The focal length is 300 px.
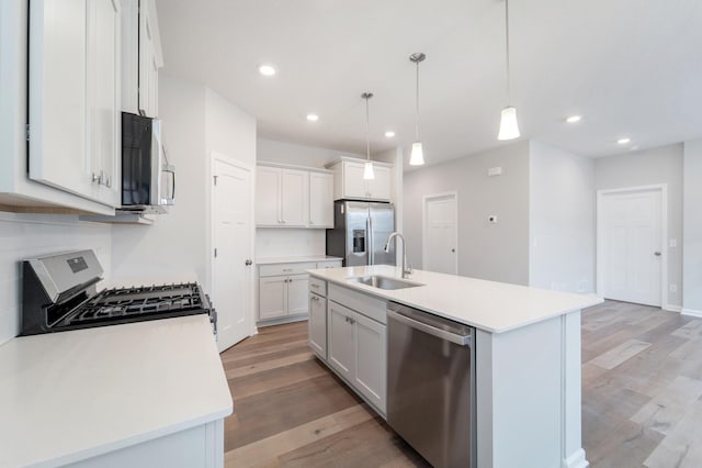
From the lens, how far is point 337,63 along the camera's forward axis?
2539 mm

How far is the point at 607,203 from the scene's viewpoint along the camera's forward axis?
550cm

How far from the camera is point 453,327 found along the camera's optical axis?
1.40 m

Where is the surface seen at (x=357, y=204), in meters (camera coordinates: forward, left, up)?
(4.57, -0.09, 0.45)

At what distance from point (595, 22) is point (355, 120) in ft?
7.91

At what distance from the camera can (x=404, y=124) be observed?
3.95 m

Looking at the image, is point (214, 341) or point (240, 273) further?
point (240, 273)

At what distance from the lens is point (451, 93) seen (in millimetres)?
3074

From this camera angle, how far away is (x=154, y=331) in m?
1.17

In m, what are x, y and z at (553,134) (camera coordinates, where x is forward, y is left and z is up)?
(4.32, -2.96, 1.45)

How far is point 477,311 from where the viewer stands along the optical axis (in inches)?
57.6

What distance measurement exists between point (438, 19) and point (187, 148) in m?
2.41

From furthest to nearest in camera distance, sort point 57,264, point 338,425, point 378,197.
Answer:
point 378,197
point 338,425
point 57,264

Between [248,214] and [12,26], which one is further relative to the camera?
[248,214]

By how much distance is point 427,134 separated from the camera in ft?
14.3

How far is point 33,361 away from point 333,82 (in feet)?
9.28

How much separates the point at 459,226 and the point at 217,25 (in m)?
4.79

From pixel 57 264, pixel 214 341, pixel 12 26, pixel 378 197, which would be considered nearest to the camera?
pixel 12 26

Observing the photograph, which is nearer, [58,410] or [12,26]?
[12,26]

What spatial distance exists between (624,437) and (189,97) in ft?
14.1

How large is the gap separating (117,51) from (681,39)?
140 inches

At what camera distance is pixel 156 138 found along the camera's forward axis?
1.17 m

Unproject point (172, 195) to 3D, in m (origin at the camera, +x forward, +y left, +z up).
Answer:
(1.63, 0.99, 0.22)
